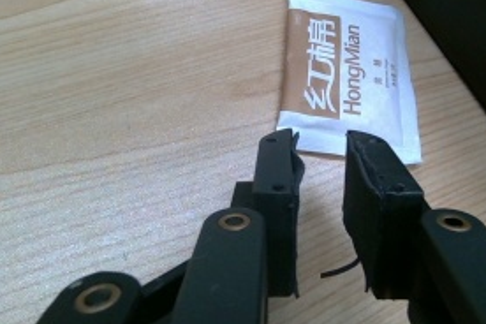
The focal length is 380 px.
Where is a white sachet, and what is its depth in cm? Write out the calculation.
Pixel: (347, 92)
Edges: (285, 68), (410, 77)
Span in the image = √((410 - 285)² + (77 - 68)²) = 125 px
Real span ≈ 4.8 cm
Distance = focal length · real span / span in the image = 380 · 4.8 / 125 = 14.6 cm
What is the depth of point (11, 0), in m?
0.122
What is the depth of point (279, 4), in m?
0.145
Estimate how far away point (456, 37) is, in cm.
14.3
